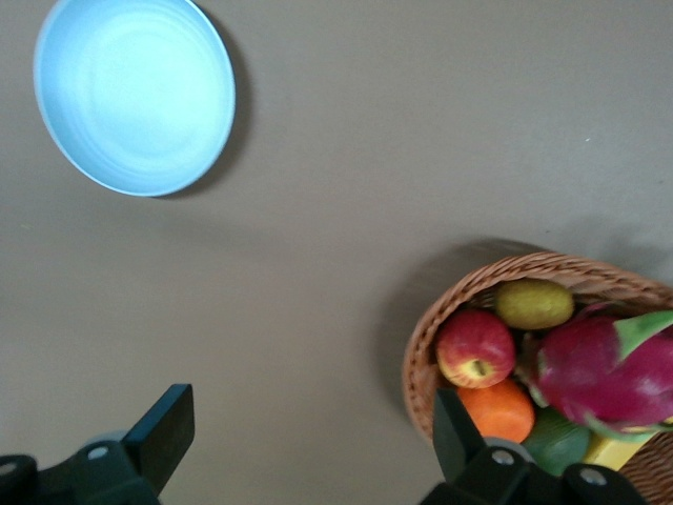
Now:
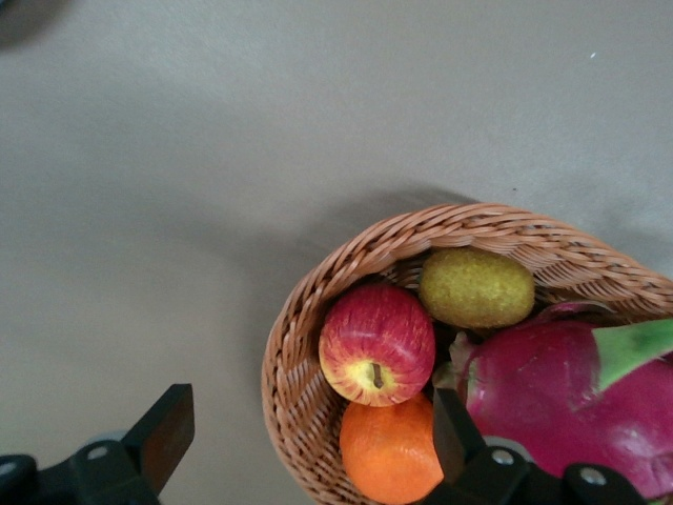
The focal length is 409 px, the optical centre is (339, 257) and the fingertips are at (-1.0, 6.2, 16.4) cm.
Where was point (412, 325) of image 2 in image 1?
[499, 334]
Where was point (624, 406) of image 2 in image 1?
[638, 366]
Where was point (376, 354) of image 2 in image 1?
[479, 355]
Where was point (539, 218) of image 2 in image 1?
[570, 257]
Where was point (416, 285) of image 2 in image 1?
[491, 305]
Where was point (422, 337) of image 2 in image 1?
[506, 340]
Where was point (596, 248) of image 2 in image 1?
[609, 270]
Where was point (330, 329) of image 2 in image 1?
[447, 344]
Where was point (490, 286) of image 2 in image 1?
[544, 303]
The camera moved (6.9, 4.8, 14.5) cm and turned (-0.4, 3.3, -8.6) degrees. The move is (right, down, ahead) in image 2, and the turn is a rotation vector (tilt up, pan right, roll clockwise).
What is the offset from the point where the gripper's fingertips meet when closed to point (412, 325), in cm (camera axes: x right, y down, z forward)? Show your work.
Same point in image 1: (499, 334)
Lens distortion: small
Corrected for the turn = (499, 334) rotated by (0.4, -3.3, 8.6) degrees = (460, 350)
Disparity in x = 460 - 412 = 48 px
Pixels from centre = 460 - 339 = 121 px
Depth = (focal length * move right - pixels from centre * move ahead) / disparity = (409 * 6.9 - 121 * 14.5) / 48 = (2822.1 - 1754.5) / 48 = 1067.6 / 48 = 22.2 cm
Right of the camera = (x - centre x) * depth / focal length = (412 - 339) * 22.2 / 409 = 4.0 cm
Down from the camera = (y - centre y) * depth / focal length = (325 - 257) * 22.2 / 409 = 3.7 cm
Offset = (right, down, depth) - fingertips = (4.0, 3.7, 22.2) - (-1.0, 6.2, 16.4) = (5.0, -2.5, 5.8) cm
Between the fingers? no
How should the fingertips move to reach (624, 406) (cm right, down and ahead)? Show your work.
Same point in image 1: (638, 366)
Lens distortion: small
Corrected for the turn = (638, 366) rotated by (0.4, -3.3, 8.6) degrees = (584, 399)
Disparity in x = 584 - 624 = -40 px
Pixels from centre = 584 - 339 = 245 px
Depth = (focal length * move right - pixels from centre * move ahead) / disparity = (409 * 6.9 - 245 * 14.5) / (-40) = (2822.1 - 3552.5) / (-40) = -730.4 / (-40) = 18.3 cm
Right of the camera = (x - centre x) * depth / focal length = (624 - 339) * 18.3 / 409 = 12.8 cm
Down from the camera = (y - centre y) * depth / focal length = (406 - 257) * 18.3 / 409 = 6.7 cm
Offset = (right, down, depth) - fingertips = (12.8, 6.7, 18.3) - (-1.0, 6.2, 16.4) = (13.8, 0.5, 1.9) cm
Between the fingers? no
